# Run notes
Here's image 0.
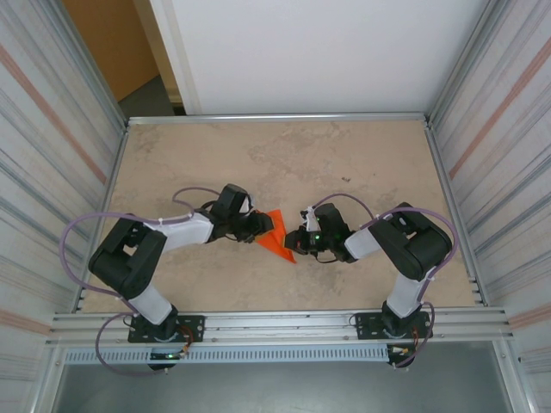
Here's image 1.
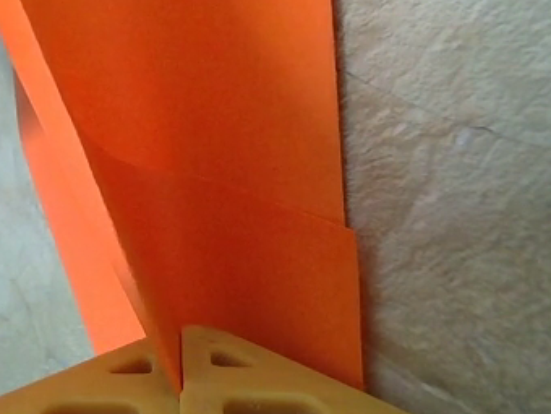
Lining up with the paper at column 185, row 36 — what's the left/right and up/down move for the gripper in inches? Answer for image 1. left 0.0 inches, up 1.8 inches
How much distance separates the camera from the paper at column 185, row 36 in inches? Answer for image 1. around 3.3 inches
